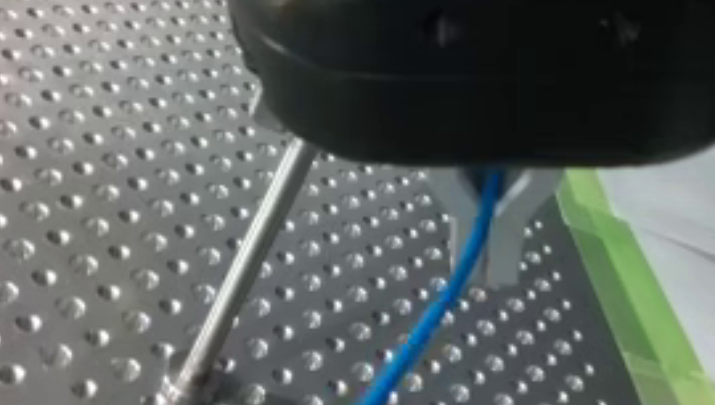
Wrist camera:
How far from the camera would you say point (x=560, y=234) is? (Unit: metres) Leave out the unit. Answer: 0.427
Nearer to camera: the thin upright post at pixel (x=244, y=268), or point (x=499, y=321)? Answer: thin upright post at pixel (x=244, y=268)
Depth of point (x=3, y=393) from the viewer? (Unit: metres) Leave out the unit. Answer: 0.232
Who's closer to the camera, point (x=644, y=353) or point (x=311, y=379)? Answer: point (x=311, y=379)
Tell me if point (x=70, y=239) is nearer to the camera than 0.1 m. Answer: No
Does point (x=202, y=401) sit beyond the 0.5 m mark from the camera? Answer: No
